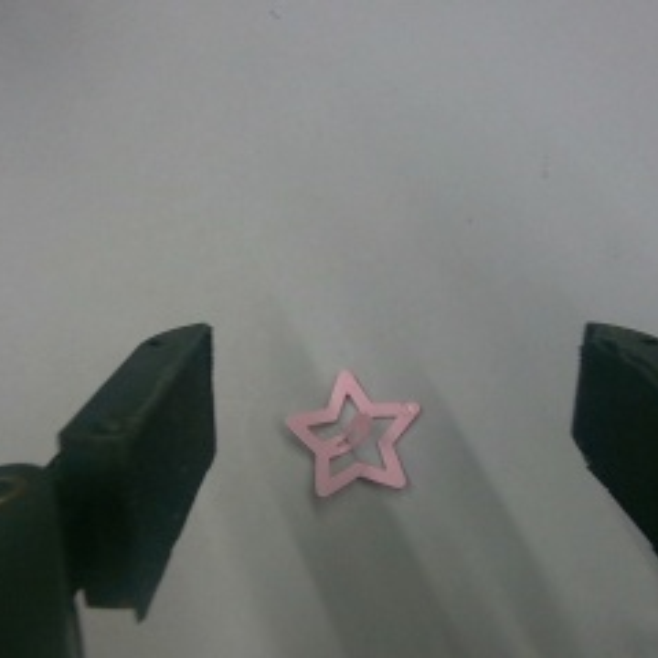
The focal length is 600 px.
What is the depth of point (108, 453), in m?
0.07
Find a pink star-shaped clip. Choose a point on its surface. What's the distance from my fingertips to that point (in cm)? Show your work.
Where the fingertips would meet: pixel (388, 374), depth ≈ 11.2 cm
Pink star-shaped clip: pixel (335, 445), depth ≈ 13.5 cm
Ahead = object depth - fingertip depth = 13.5 - 11.2 = 2.3 cm
Right of the fingertips ≈ -1.0 cm
Down from the fingertips ≈ 1.8 cm
Distance = sqrt(ahead^2 + right^2 + down^2) = sqrt(2.3^2 + (-1.0)^2 + 1.8^2) = 3.1 cm
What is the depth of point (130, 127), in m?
0.18
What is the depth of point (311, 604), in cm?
12.2
